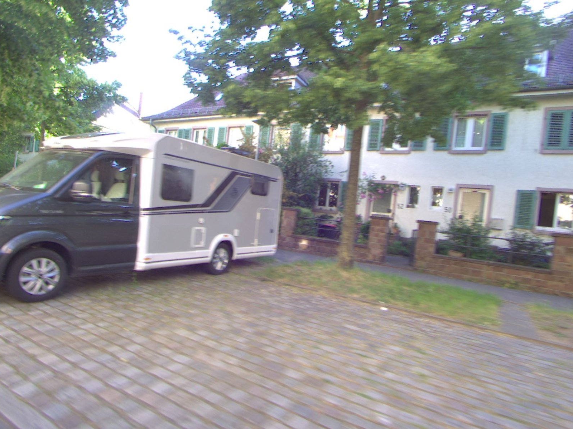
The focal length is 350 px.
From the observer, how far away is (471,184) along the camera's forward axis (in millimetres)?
14065

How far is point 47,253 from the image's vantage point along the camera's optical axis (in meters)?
4.64

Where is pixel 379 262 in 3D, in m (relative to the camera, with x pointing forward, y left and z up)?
(11.57, -3.00, -1.50)

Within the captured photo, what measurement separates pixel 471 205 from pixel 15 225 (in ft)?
47.6

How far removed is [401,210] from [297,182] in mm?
4818

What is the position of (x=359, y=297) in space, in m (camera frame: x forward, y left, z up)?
(6.70, -1.38, -1.52)

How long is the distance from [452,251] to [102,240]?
32.3 ft

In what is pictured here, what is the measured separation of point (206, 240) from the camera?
23.5 ft

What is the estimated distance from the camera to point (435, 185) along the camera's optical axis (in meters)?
14.7

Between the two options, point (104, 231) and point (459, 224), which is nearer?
point (104, 231)

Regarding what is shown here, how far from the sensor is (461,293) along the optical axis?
295 inches

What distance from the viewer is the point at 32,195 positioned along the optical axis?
4499mm

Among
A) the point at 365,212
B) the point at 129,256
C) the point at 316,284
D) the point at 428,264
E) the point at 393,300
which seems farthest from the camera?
the point at 365,212

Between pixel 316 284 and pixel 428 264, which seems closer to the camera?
pixel 316 284

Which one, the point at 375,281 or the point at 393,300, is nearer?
the point at 393,300

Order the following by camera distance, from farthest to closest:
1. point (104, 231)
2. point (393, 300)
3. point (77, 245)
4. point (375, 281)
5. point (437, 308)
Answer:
point (375, 281) > point (393, 300) > point (437, 308) > point (104, 231) > point (77, 245)

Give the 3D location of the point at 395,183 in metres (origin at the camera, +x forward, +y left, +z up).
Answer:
(15.45, -4.66, 1.26)

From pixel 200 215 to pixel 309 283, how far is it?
2.63 m

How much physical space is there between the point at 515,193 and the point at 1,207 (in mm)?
15018

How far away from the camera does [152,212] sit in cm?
587

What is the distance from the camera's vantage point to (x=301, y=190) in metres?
17.6

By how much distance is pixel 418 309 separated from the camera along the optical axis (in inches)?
249

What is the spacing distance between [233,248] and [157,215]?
2.25 m
